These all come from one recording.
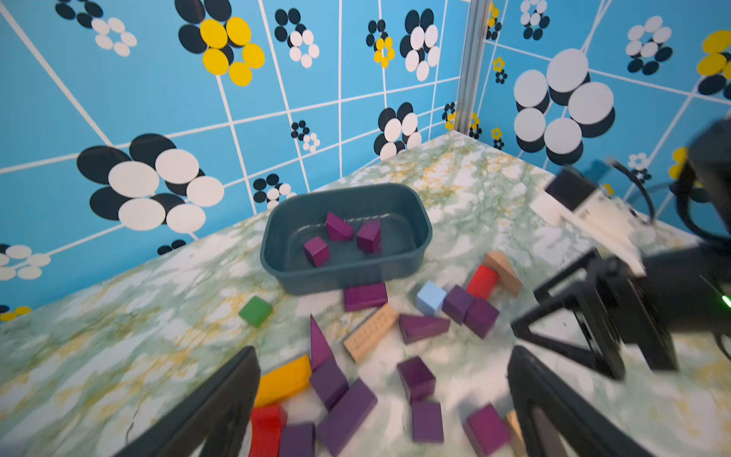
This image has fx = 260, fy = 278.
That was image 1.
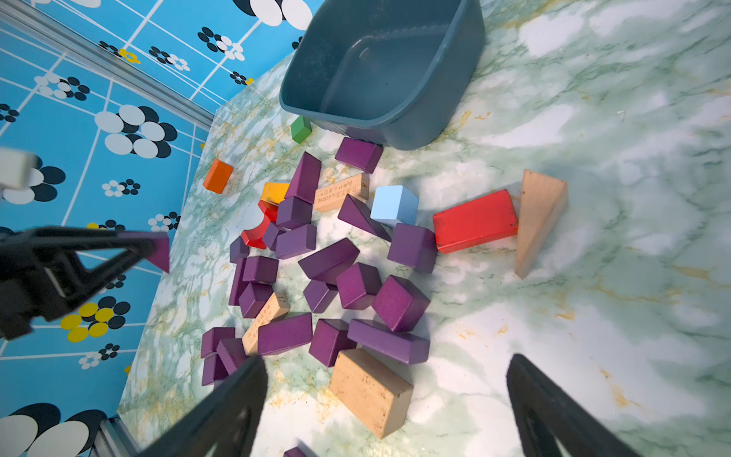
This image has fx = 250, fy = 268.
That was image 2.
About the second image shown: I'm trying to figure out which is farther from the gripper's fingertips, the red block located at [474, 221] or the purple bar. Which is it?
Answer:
the red block
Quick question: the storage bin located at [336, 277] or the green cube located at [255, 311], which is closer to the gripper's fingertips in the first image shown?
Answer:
the storage bin
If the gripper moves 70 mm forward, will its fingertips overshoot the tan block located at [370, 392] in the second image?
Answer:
yep
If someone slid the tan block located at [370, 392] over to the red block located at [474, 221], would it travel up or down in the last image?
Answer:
up
